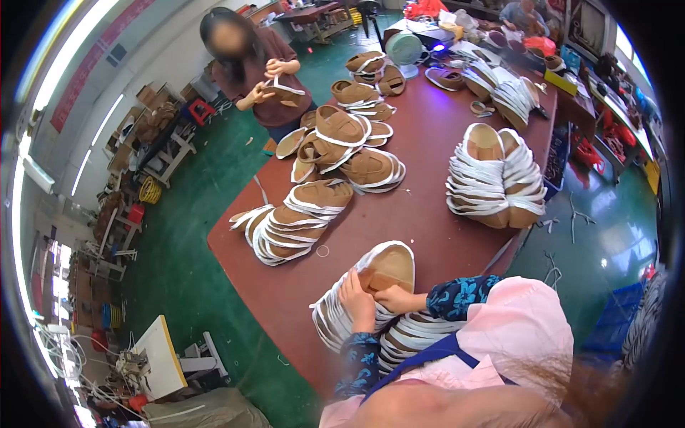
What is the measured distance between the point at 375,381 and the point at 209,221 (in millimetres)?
2240

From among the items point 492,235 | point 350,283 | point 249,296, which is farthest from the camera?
point 249,296

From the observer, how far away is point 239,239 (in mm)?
912

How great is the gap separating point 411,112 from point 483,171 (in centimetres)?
51.1

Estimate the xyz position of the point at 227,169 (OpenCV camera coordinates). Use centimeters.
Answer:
(-120.9, -48.9, 212.9)

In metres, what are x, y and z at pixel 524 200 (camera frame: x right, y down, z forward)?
(0.579, -0.044, 0.501)

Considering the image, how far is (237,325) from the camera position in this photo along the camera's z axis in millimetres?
1550

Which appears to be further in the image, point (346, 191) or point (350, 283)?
point (346, 191)

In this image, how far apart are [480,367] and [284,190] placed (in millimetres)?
940

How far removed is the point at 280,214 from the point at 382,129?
578mm

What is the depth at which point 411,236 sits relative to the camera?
2.437 feet

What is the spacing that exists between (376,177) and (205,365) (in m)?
1.894

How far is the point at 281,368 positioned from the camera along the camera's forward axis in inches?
53.20

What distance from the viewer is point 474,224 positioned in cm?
67.0

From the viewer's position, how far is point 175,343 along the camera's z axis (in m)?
1.546

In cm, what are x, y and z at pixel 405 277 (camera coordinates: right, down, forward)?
(19.8, 18.7, 62.2)

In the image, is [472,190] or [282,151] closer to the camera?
[472,190]

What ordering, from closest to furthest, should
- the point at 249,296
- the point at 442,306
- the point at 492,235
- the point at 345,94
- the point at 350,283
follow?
the point at 442,306, the point at 350,283, the point at 492,235, the point at 249,296, the point at 345,94

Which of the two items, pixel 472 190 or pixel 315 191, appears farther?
pixel 315 191

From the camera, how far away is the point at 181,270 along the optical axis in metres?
1.848

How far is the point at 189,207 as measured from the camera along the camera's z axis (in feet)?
7.167

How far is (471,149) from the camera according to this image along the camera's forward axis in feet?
2.194

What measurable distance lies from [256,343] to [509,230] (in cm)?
183.2
